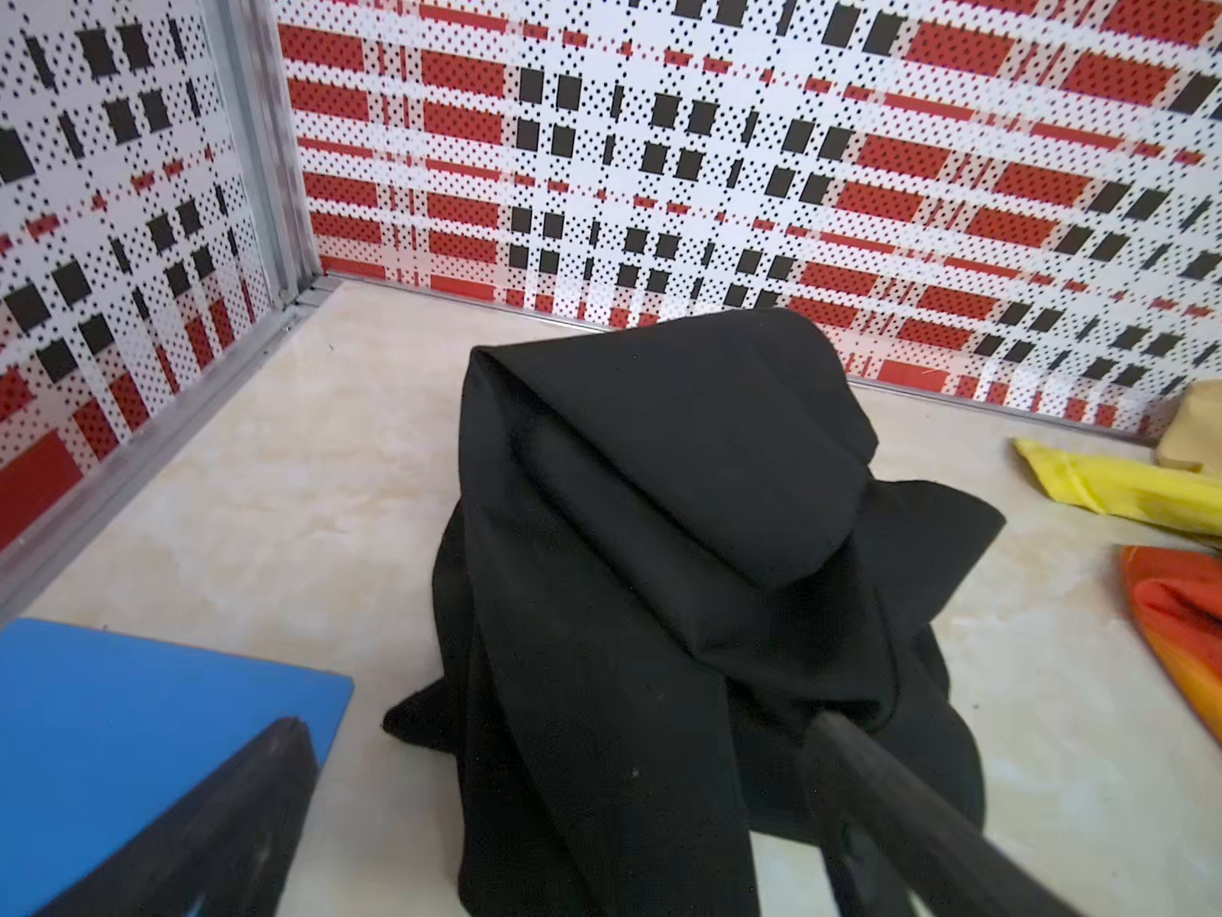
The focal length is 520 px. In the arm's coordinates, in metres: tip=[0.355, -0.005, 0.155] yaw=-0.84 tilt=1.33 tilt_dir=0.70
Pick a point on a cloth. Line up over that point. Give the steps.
Cloth: at (691, 584)
Going straight down, the gripper lands: below the picture
Error right in the picture ≈ 0.069 m
Error up in the picture ≈ 0.092 m
Picture right, in the arm's axes = (cos(yaw), sin(yaw)) = (cos(-0.84), sin(-0.84)) = (0.667, -0.745)
Picture up, in the arm's axes = (-sin(yaw), cos(yaw)) = (0.745, 0.667)
Move = error right × picture right + error up × picture up = 0.069 × (0.667, -0.745) + 0.092 × (0.745, 0.667) = (0.115, 0.010) m
Target = tip + move = (0.355, -0.005) + (0.115, 0.010) = (0.470, 0.005) m
Length of the move = √(0.115² + 0.010²) = 0.115 m
Lined up before moving (within 0.02 m)? 0.115 ≥ 0.02, so no
